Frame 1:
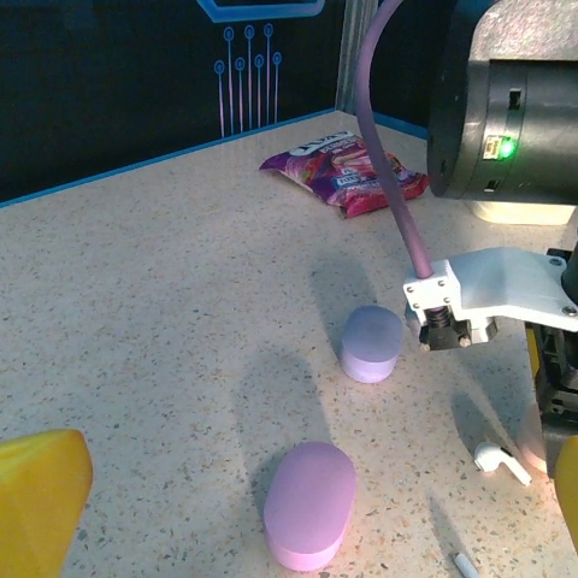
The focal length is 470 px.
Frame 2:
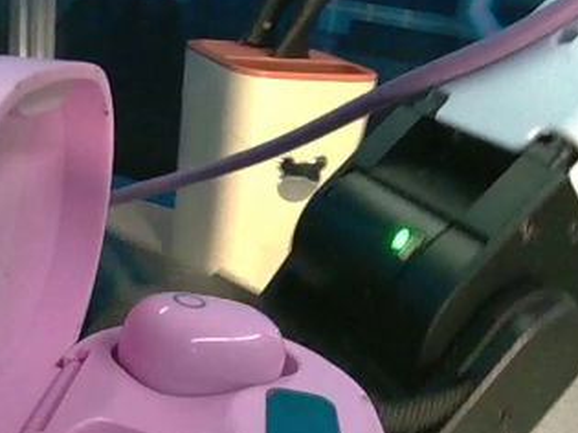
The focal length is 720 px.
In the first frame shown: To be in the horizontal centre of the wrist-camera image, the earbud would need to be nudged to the left.
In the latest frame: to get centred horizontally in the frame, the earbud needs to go right.
